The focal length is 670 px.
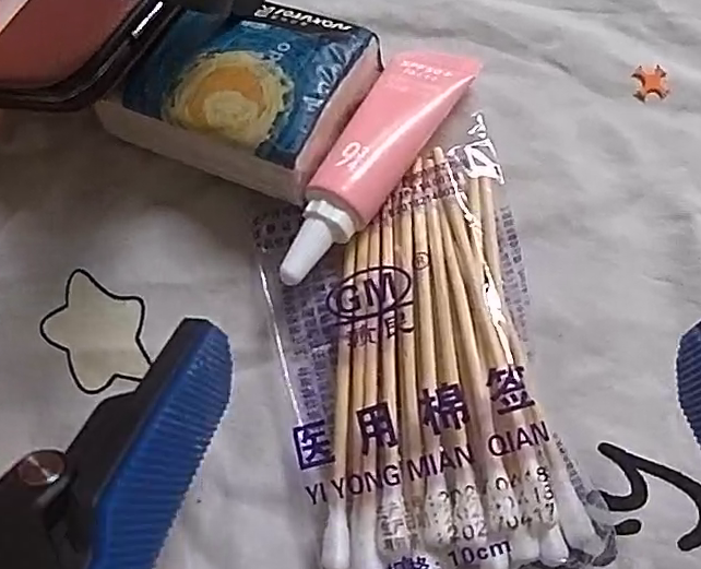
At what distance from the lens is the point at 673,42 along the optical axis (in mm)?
170

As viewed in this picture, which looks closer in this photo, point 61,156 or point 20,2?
point 61,156

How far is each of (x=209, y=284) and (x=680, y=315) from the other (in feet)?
0.370

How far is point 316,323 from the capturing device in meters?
0.153

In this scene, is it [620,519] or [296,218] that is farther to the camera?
[296,218]

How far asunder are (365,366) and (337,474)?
2.4 centimetres

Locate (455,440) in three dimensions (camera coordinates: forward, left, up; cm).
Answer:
(12.8, -2.0, -3.1)

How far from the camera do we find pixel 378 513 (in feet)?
0.429

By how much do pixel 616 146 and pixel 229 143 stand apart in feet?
0.320

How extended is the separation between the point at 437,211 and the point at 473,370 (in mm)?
39

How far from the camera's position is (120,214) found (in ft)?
0.550

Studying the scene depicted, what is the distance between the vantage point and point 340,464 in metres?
0.136

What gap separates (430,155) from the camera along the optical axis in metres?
0.157

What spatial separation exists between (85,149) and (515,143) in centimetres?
11.7

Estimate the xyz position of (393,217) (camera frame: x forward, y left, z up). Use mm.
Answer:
(152, -10, 15)

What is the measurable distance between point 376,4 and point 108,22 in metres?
0.078

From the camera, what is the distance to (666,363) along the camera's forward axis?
0.144m

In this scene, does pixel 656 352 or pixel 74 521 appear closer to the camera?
pixel 74 521

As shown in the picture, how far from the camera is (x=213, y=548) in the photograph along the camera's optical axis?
0.457 feet

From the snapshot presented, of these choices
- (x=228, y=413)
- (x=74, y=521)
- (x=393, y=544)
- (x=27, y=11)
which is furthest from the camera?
(x=27, y=11)

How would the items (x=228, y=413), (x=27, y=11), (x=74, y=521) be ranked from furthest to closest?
(x=27, y=11), (x=228, y=413), (x=74, y=521)

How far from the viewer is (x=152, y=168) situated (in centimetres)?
17.0

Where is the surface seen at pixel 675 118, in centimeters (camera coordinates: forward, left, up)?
(16.2, -8.8, 4.3)
